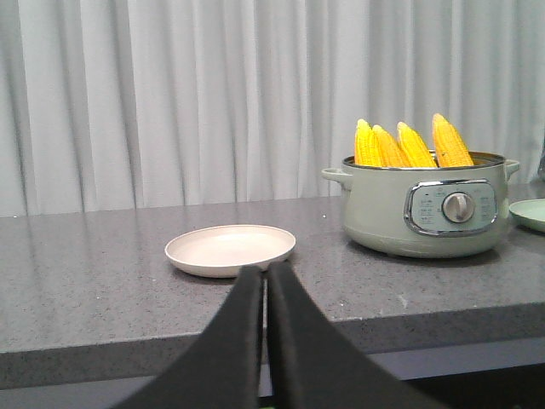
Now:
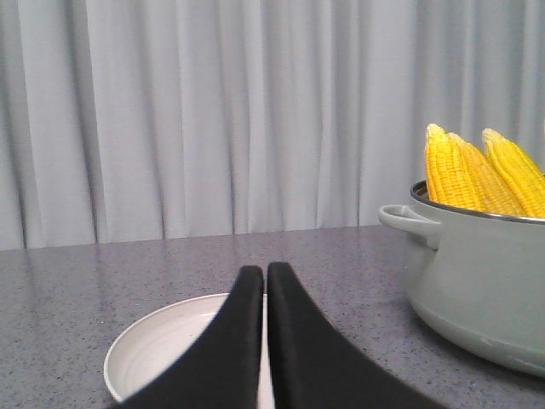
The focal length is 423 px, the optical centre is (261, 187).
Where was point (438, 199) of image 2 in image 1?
[359, 164]
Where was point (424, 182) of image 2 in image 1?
[354, 156]
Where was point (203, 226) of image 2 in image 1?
[214, 196]
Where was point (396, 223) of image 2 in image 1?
[329, 176]
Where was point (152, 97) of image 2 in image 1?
[176, 101]
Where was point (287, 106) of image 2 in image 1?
[275, 107]
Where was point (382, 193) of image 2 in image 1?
hidden
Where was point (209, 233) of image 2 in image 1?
[218, 202]
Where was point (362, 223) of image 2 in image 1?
[331, 194]
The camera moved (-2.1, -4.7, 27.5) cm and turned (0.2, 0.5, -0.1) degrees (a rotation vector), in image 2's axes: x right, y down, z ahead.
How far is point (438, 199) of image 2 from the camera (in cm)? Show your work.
In image 1: (359, 164)
Lens distortion: small
Corrected for the turn = (359, 164) rotated by (-0.2, -0.5, 0.1) degrees = (355, 166)
Disparity in x = 355 - 438 = -83 px
Pixels from centre = 355 - 261 = 94 px
Depth = (focal length · move right - pixels from centre · move ahead) / disparity = (423 · (-2.1) - 94 · 27.5) / (-83) = (-888.3 - 2585) / (-83) = -3473.3 / (-83) = 41.8 cm
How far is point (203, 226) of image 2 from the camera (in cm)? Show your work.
In image 1: (214, 196)
Lens distortion: small
Corrected for the turn = (214, 196) rotated by (-0.2, -0.5, 0.1) degrees = (210, 197)
Disparity in y = 197 - 226 = -29 px
Pixels from centre = 197 - 187 = 10 px
Depth = (focal length · move down - pixels from centre · move ahead) / disparity = (423 · (-4.7) - 10 · 27.5) / (-29) = (-1988.1 - 275) / (-29) = -2263.1 / (-29) = 78.0 cm
